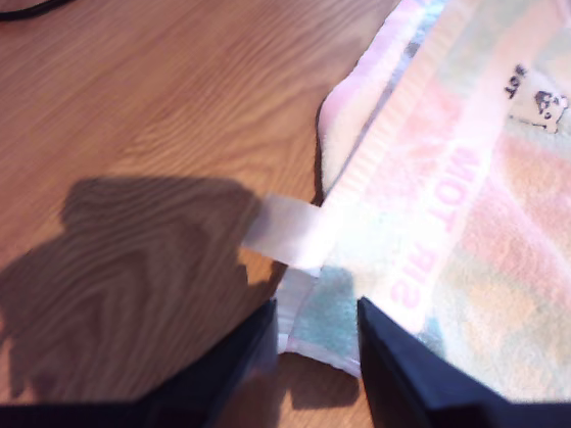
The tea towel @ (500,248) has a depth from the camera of 22.6 cm.
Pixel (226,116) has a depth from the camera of 24.2 cm.
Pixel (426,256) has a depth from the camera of 21.5 cm.
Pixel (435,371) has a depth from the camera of 8.8 cm.
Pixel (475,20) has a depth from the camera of 26.3 cm.
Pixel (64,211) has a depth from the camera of 22.2 cm.
